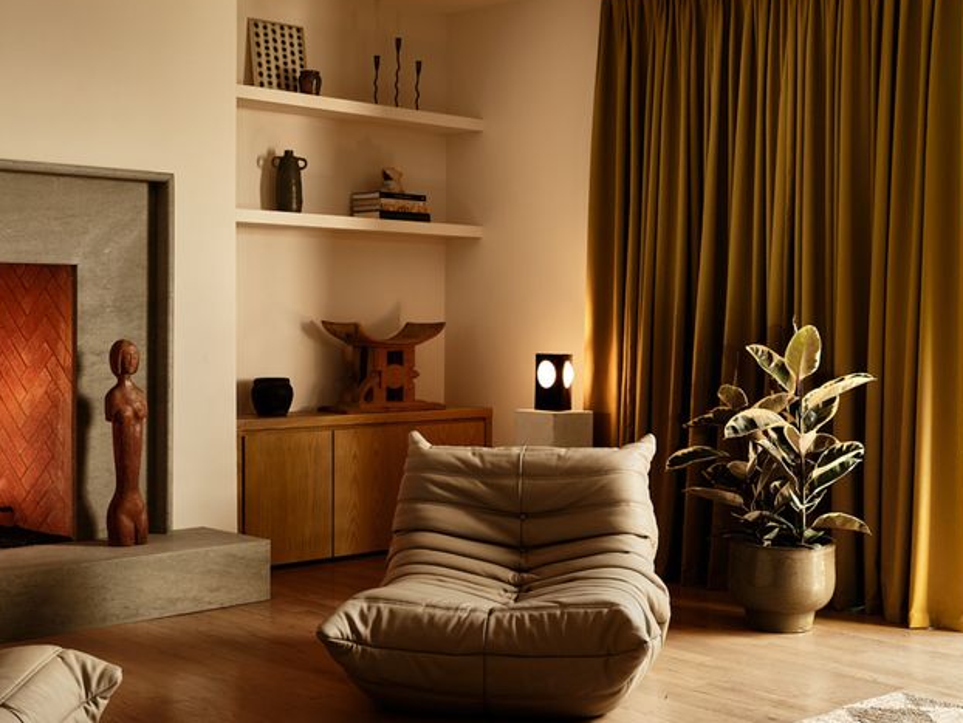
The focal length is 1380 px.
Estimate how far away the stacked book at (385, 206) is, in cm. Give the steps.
Endpoints: (349, 202), (431, 209)
Real size ≈ 37.3 cm
Size in the image = sqrt((431 - 349)^2 + (209 - 202)^2) = 82 px
Depth = focal length * real size / size in the image = 1380 * 37.3 / 82 = 627.7 cm
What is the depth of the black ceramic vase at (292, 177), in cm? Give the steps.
Endpoints: (291, 150), (285, 212)
Real size ≈ 27.3 cm
Size in the image = sqrt((291 - 285)^2 + (212 - 150)^2) = 62 px
Depth = focal length * real size / size in the image = 1380 * 27.3 / 62 = 607.6 cm
